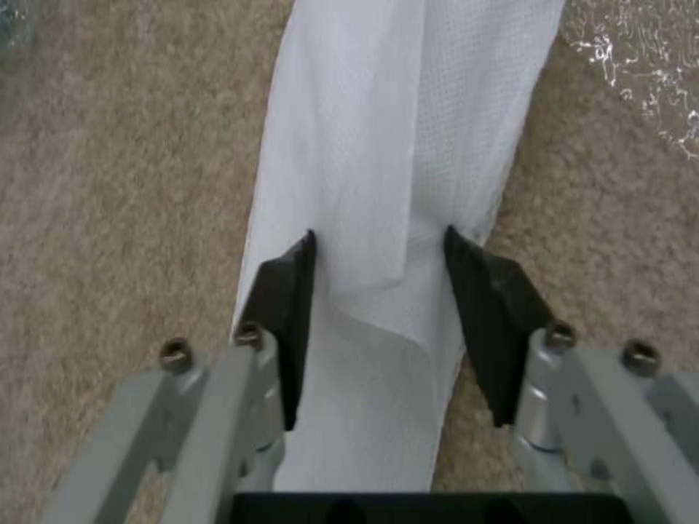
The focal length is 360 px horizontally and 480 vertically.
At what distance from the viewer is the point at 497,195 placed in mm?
129

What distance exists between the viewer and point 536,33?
0.116 m

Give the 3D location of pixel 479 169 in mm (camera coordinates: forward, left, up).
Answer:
(123, -45, 25)

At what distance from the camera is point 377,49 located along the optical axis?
0.120 metres

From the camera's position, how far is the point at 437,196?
0.122m

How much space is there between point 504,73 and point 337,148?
0.193 feet

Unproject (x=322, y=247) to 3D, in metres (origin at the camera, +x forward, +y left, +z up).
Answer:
(0.134, 0.011, 0.004)

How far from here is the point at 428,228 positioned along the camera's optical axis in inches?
4.98

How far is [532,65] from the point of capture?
0.116 meters

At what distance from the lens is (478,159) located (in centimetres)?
12.3

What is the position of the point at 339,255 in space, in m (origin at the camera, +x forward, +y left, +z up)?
(0.130, 0.004, 0.002)

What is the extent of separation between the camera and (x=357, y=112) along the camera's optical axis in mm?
124

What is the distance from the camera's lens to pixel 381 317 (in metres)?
0.132
